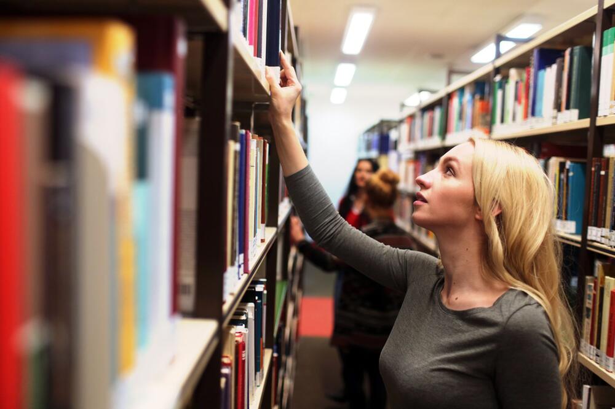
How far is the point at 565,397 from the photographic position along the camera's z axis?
1351 millimetres

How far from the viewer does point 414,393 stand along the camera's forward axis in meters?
1.22

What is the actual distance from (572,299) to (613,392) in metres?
0.39

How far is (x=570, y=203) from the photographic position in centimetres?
211

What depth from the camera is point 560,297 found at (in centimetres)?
145

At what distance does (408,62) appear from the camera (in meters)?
7.10

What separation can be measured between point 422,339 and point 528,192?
0.48 metres

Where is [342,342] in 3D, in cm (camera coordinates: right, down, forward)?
(20, 80, 280)

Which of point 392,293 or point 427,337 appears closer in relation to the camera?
point 427,337

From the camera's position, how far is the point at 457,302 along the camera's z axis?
4.25 feet

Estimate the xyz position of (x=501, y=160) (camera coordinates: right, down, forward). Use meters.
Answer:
(0.52, -0.12, 1.29)

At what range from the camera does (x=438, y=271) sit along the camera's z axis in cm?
147

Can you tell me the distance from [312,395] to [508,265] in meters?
2.70

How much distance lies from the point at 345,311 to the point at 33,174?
2584mm

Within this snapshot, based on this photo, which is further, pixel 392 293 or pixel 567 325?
pixel 392 293

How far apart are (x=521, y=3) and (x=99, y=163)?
5.00 m

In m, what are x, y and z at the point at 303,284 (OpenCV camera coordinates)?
(-0.05, 1.09, 6.53)

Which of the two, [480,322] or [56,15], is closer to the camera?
[56,15]

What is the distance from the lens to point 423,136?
16.8 ft

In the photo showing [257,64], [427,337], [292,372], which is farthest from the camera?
[292,372]

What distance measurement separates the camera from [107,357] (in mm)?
359

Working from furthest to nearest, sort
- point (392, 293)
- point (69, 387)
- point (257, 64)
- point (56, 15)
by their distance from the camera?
point (392, 293)
point (257, 64)
point (56, 15)
point (69, 387)
